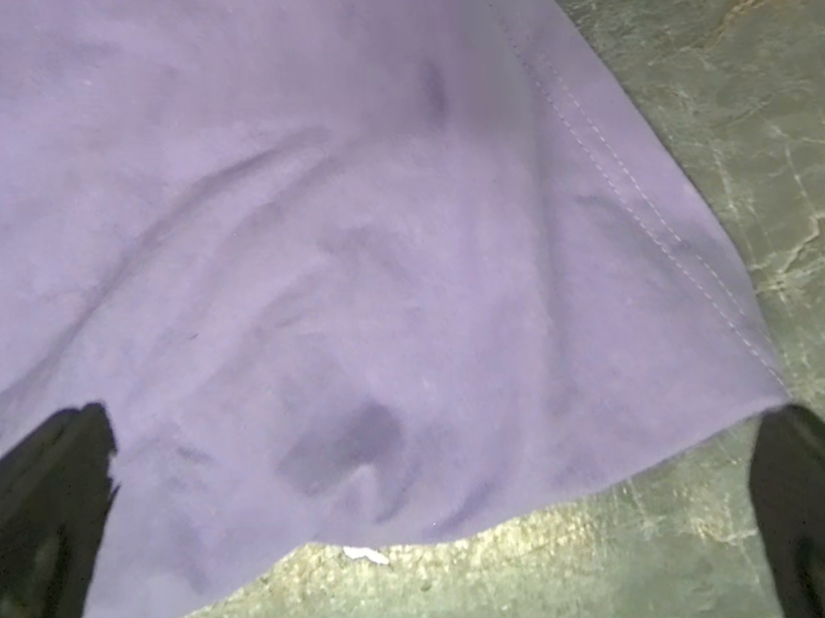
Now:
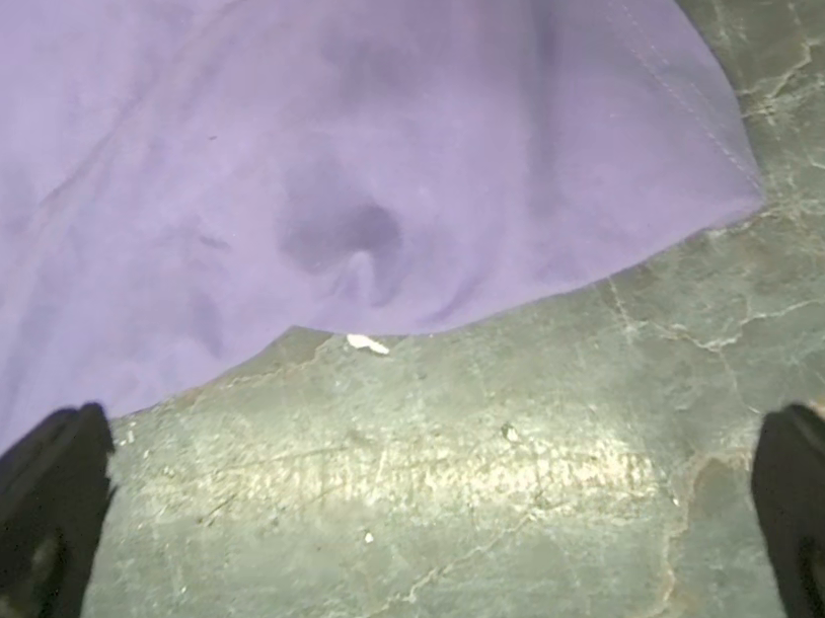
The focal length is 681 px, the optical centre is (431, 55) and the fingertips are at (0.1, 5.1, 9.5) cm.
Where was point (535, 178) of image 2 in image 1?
[551, 374]
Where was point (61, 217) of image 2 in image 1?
[12, 430]
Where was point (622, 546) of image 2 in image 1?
out of view
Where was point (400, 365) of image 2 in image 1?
[401, 577]
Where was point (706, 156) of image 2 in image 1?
[727, 349]
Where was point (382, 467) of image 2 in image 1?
out of view
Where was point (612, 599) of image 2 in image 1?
out of view
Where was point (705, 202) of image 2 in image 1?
[729, 401]
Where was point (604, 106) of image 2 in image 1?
[619, 292]
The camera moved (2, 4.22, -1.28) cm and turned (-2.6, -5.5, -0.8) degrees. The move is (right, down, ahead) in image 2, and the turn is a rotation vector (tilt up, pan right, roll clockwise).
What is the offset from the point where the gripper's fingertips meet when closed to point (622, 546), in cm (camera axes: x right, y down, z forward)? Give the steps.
Same point in image 1: out of view, so can't triangulate
Depth ≈ 21.2 cm
Right of the camera ≈ 6.0 cm
Down from the camera ≈ 14.3 cm
Offset = (right, down, depth) - fingertips = (6.0, 14.3, 21.2) - (0.1, 5.1, 9.5) = (5.9, 9.2, 11.7) cm
Is that point where the fingertips would close? no
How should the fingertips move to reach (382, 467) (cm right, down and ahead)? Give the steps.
Same point in image 1: out of view, so can't triangulate
Depth ≈ 22.4 cm
Right of the camera ≈ -1.6 cm
Down from the camera ≈ 12.7 cm
Offset = (right, down, depth) - fingertips = (-1.6, 12.7, 22.4) - (0.1, 5.1, 9.5) = (-1.7, 7.6, 12.9) cm
Is that point where the fingertips would close? no
